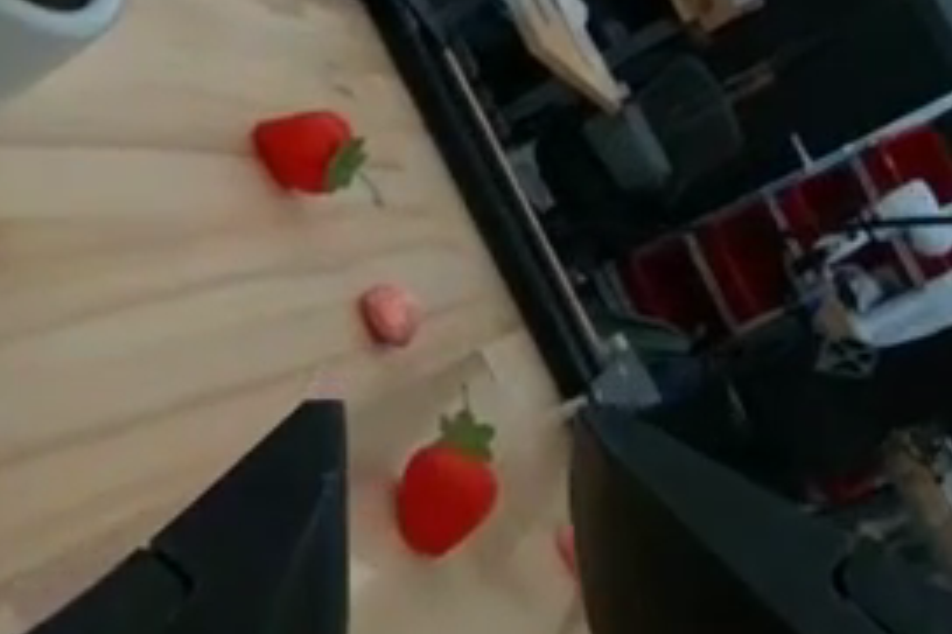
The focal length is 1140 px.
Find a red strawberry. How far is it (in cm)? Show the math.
Location: (446, 488)
Endpoints: (413, 454), (486, 520)
Apparent size = sqrt((486 - 413)**2 + (520 - 454)**2) = 98 px
True size ~ 3.9 cm
Distance from the camera = focal length * true size / apparent size = 1140 * 3.9 / 98 = 45.4 cm
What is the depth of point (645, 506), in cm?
8.6
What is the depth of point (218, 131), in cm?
47.7
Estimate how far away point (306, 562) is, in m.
0.076
